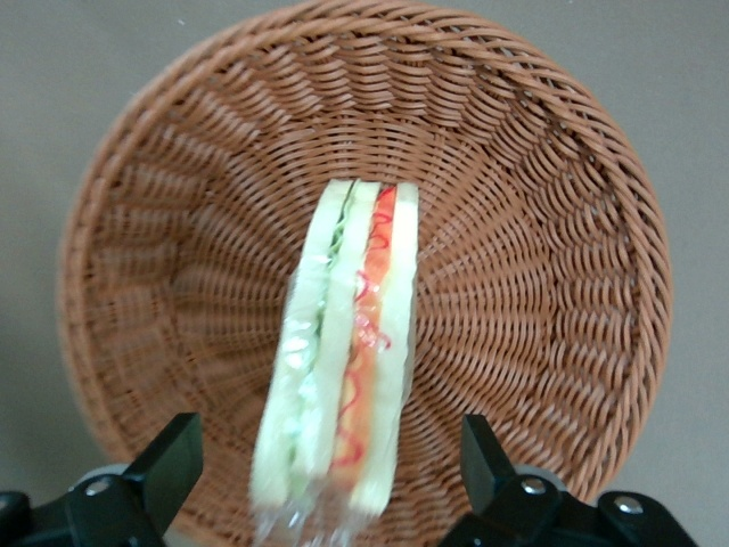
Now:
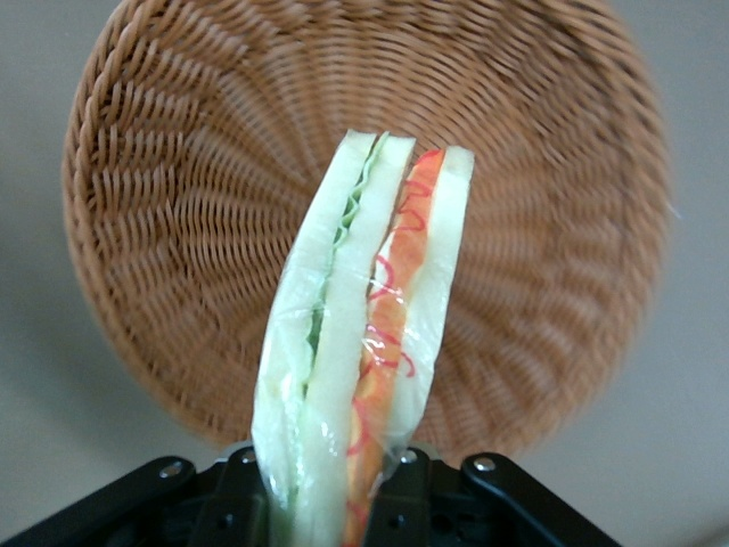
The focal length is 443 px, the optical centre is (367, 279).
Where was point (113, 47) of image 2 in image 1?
[129, 131]
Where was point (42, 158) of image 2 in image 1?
[33, 232]
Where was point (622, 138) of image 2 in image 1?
[623, 230]
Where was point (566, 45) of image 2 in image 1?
[569, 145]
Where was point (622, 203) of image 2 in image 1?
[622, 287]
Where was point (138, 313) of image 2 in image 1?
[128, 398]
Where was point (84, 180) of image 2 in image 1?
[84, 260]
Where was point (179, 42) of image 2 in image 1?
[195, 127]
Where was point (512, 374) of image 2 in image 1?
[520, 457]
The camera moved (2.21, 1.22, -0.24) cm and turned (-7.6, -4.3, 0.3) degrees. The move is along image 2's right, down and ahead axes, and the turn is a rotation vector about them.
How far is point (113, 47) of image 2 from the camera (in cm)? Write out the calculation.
Match in image 1: (129, 131)
Lens distortion: small
Corrected for the turn = (129, 131) rotated by (7.6, 4.3, -0.3) degrees = (158, 71)
Shift in x = 158 − 113 = 45 px
Pixels from centre = 158 − 367 = -209 px
Depth = (focal length × move right − pixels from centre × move ahead) ÷ shift = (443 × 2.21 − (-209) × (-0.24)) ÷ 45 = (979.03 − 50.16) ÷ 45 = 928.87 ÷ 45 = 20.6 cm
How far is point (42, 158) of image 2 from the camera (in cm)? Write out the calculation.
Match in image 1: (33, 232)
Lens distortion: small
Corrected for the turn = (33, 232) rotated by (7.6, 4.3, -0.3) degrees = (75, 177)
Shift in x = 75 − 42 = 33 px
Pixels from centre = 75 − 367 = -292 px
Depth = (focal length × move right − pixels from centre × move ahead) ÷ shift = (443 × 2.21 − (-292) × (-0.24)) ÷ 33 = (979.03 − 70.08) ÷ 33 = 908.95 ÷ 33 = 27.5 cm
